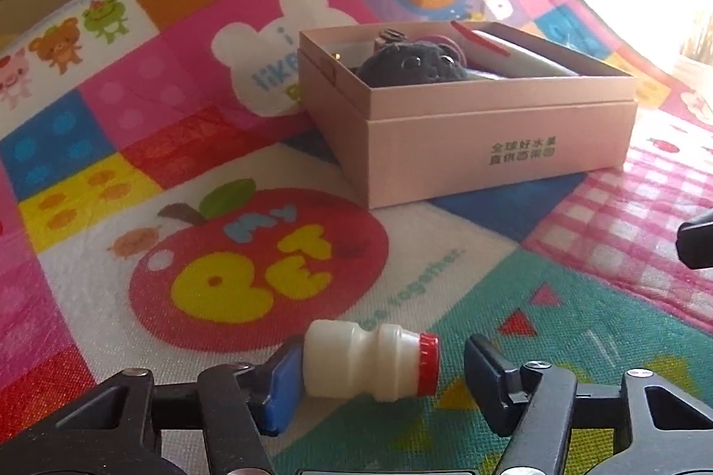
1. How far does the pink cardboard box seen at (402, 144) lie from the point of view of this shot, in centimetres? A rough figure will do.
About 24 cm.
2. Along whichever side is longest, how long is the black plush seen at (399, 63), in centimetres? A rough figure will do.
About 6 cm.
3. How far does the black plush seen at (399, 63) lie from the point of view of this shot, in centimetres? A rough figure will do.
About 24 cm.
